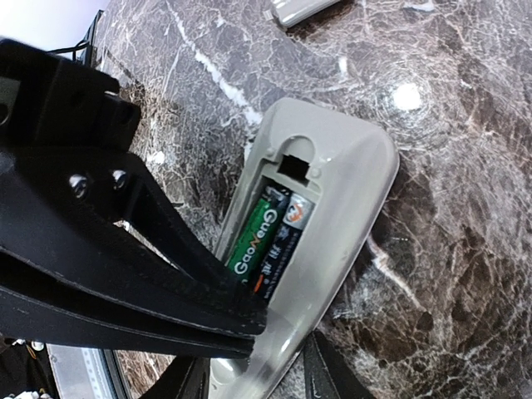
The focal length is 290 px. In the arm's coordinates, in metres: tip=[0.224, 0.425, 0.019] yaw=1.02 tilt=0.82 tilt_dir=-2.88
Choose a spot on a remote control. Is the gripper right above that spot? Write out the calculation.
Remote control: at (353, 191)
Going straight down, the gripper lands at: (259, 344)
Gap right in the picture: about 0.034 m
Gap up in the picture: about 0.053 m
Picture right, in the arm's axes = (cos(yaw), sin(yaw)) = (cos(1.02), sin(1.02)) = (0.523, 0.852)
Picture up, in the arm's axes = (-sin(yaw), cos(yaw)) = (-0.852, 0.523)
Move = gap right * picture right + gap up * picture up = 0.034 * (0.523, 0.852) + 0.053 * (-0.852, 0.523) = (-0.027, 0.057) m
Goal = tip + move = (0.224, 0.425) + (-0.027, 0.057) = (0.197, 0.482) m
Length of the move = sqrt((-0.027)^2 + 0.057^2) = 0.063 m
Lined up (within 0.02 m)? 0.063 >= 0.02, so no
